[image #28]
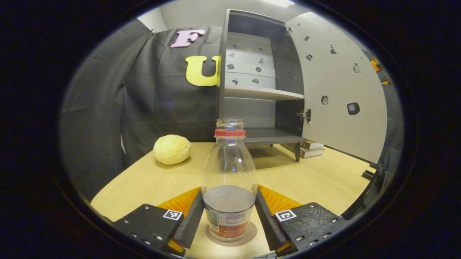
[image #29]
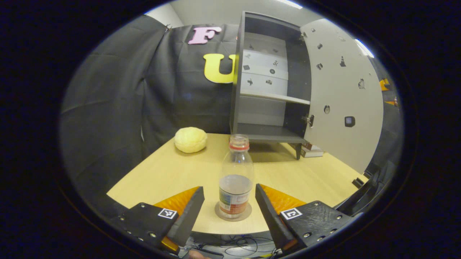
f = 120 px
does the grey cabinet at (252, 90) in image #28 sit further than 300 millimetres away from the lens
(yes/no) Yes.
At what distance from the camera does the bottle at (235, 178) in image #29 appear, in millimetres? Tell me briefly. Close to 176 millimetres.
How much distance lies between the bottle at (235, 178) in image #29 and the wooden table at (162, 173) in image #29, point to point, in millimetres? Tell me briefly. Looks like 368 millimetres.
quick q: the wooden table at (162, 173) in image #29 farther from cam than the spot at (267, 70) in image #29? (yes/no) No.
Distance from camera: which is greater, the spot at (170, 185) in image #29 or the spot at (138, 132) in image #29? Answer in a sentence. The spot at (138, 132) in image #29 is further away.
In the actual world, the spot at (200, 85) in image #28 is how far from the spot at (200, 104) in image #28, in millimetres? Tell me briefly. About 170 millimetres apart.
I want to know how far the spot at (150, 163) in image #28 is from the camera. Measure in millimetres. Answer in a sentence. The depth is 435 millimetres.
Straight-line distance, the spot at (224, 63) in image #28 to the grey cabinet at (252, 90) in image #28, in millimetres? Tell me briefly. 151 millimetres or so.
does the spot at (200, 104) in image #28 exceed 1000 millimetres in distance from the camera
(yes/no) No.
